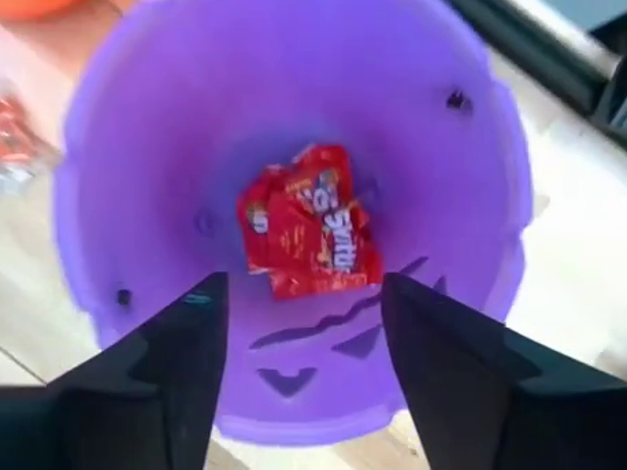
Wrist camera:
> am I lined up on the purple bucket located at (x=247, y=67) to within 3 cm
Options: No | Yes
No
